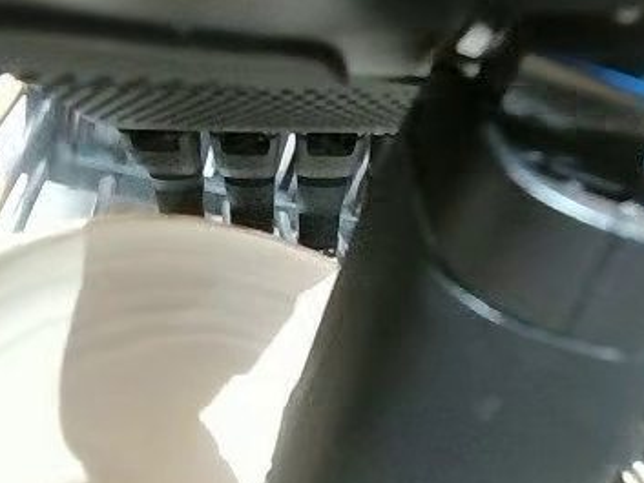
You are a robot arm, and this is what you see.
[request] What's the depth of the point at (x=203, y=55) in this frame (centimeters)?
[reply] 5.9 cm.
[request] What's the depth of the point at (x=172, y=123) in this frame (centimeters)?
[reply] 8.6 cm.
[request] What's the depth of the point at (x=515, y=445) in this frame (centimeters)?
[reply] 5.5 cm.
[request] What's the depth of the point at (x=161, y=254) in this frame (centimeters)?
[reply] 11.9 cm.
